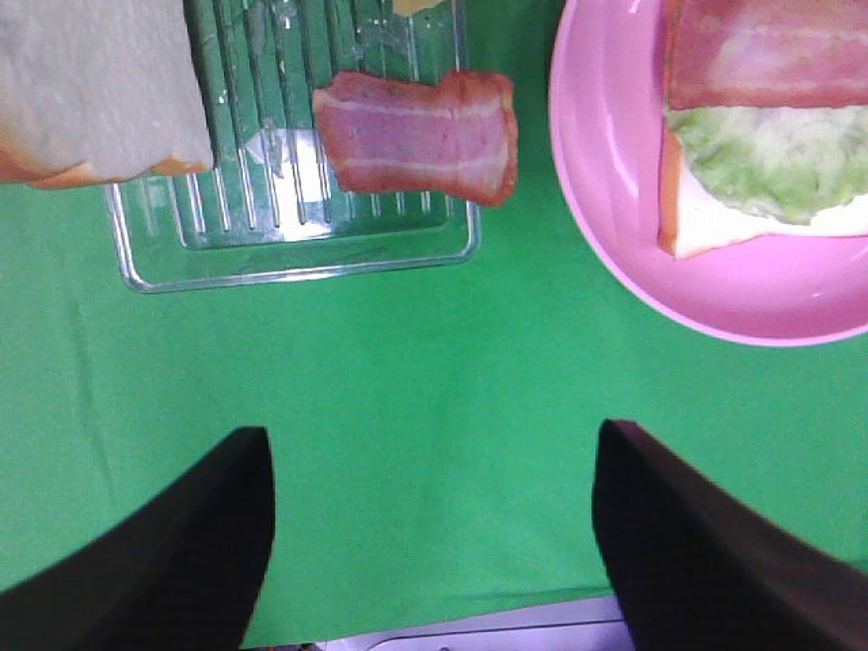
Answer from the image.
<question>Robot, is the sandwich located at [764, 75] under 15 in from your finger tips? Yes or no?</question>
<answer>yes</answer>
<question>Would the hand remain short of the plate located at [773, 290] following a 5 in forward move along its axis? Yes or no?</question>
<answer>yes</answer>
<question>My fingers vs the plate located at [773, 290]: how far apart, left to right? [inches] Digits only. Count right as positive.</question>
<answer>6</answer>
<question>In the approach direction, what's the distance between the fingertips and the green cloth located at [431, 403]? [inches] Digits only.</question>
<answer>7</answer>
